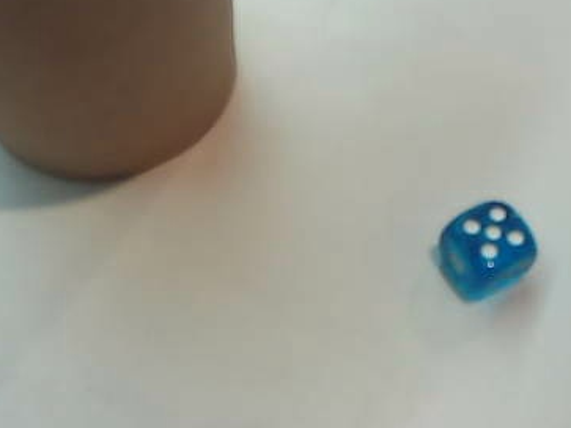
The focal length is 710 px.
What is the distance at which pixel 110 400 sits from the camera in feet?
0.383

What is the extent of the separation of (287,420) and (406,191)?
47 mm

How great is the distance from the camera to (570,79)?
0.141 meters

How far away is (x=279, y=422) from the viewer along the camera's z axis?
0.372 ft

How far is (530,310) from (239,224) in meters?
0.052

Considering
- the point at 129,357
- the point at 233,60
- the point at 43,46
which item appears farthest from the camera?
the point at 233,60

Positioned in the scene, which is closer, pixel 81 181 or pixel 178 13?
pixel 178 13

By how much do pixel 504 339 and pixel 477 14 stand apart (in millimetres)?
71

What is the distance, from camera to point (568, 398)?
0.369ft

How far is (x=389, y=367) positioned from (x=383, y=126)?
4.8cm

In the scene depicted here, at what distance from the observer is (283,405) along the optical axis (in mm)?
115

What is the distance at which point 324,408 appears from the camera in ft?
0.374

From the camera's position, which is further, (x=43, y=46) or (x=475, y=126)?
(x=475, y=126)

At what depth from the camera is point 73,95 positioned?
0.364 feet

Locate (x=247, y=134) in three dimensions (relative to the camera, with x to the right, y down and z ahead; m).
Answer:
(-0.007, -0.016, 0.140)

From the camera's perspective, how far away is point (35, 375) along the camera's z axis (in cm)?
12.0

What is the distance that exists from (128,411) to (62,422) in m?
0.011

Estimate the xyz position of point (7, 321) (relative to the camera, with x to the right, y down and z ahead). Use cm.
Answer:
(-4.8, 1.9, 12.4)

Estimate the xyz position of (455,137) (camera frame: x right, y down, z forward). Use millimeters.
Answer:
(32, -15, 137)

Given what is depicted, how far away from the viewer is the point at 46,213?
0.134 metres

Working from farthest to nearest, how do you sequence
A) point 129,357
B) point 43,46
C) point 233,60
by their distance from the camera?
point 233,60 → point 129,357 → point 43,46

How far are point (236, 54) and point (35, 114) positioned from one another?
49 mm
